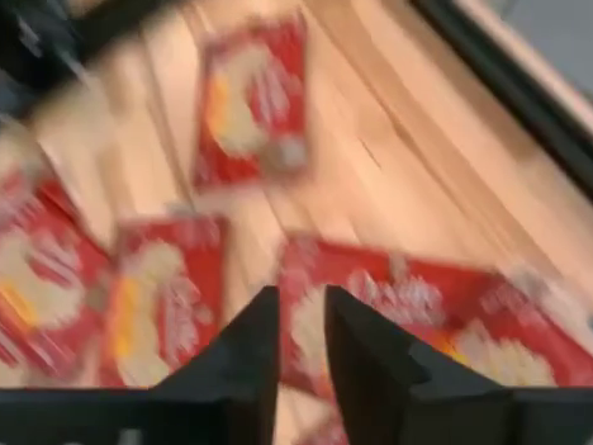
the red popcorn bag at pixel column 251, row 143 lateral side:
left
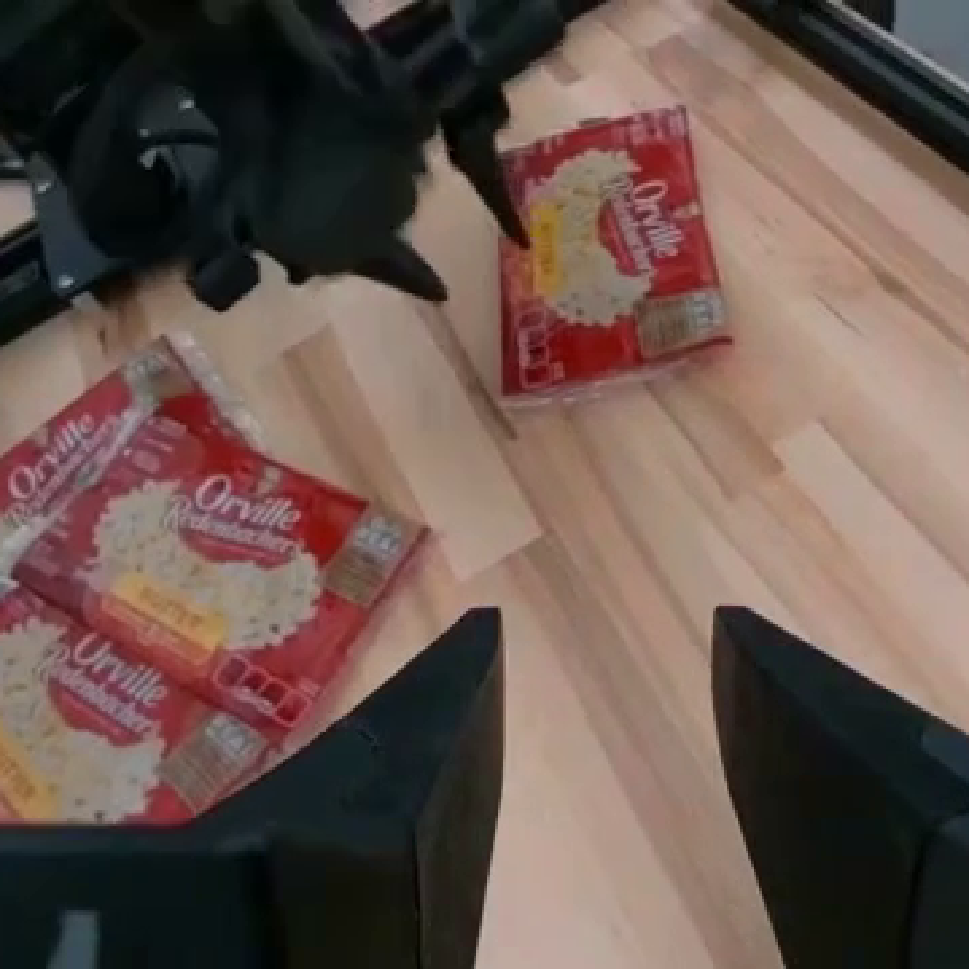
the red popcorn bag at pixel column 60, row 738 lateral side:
left
